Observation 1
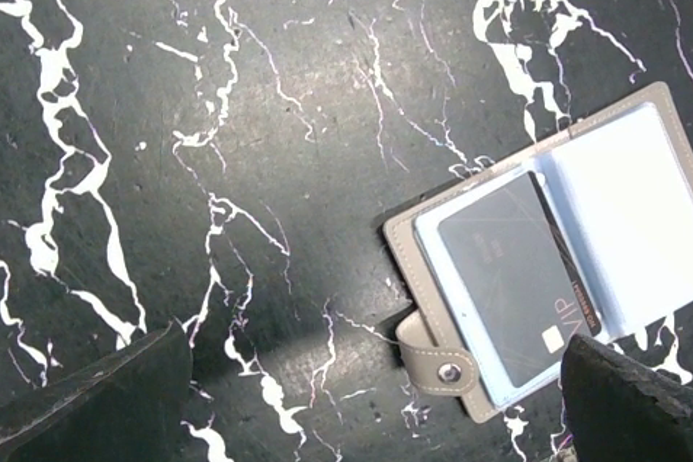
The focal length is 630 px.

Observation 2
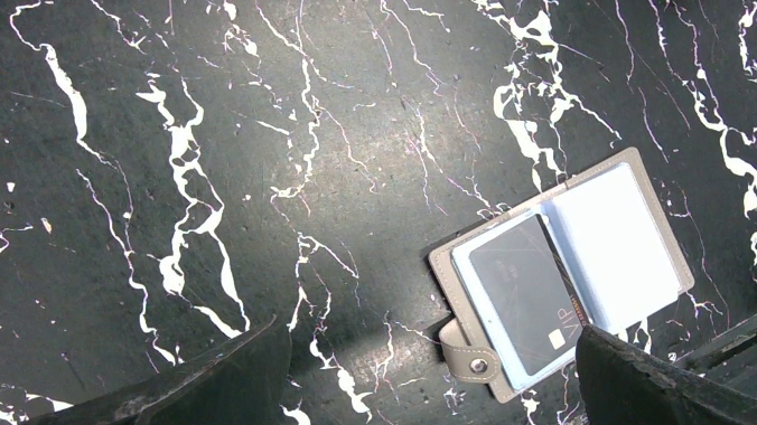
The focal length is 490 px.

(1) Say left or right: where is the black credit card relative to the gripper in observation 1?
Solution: right
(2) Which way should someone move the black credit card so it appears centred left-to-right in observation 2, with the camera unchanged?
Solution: left
